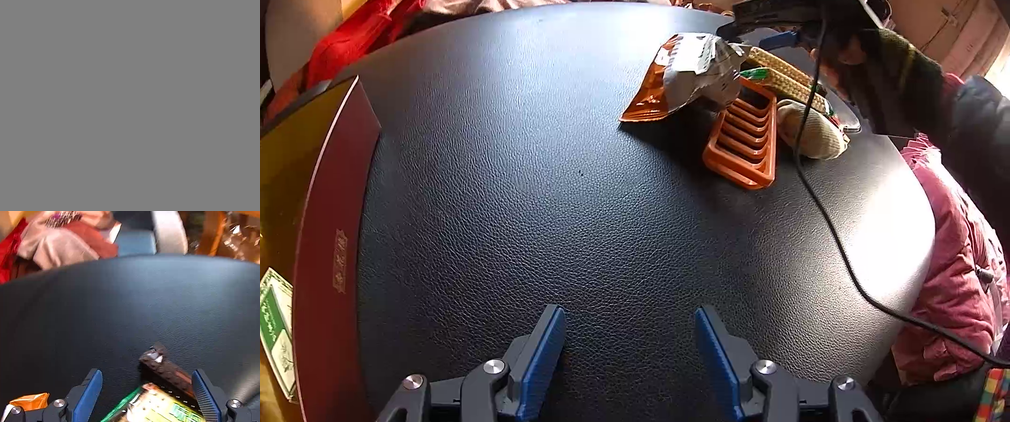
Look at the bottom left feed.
Q1. At what distance from the camera does the spot at pixel 34,253 appear?
A1. Approx. 14.4 in.

Q2. Between the spot at pixel 216,226 and the brown wrapped bar at pixel 165,370, how far is it?
A2. Approx. 22.8 in.

Q3. Which one's further back, the spot at pixel 216,226 or the brown wrapped bar at pixel 165,370?
A3. The spot at pixel 216,226.

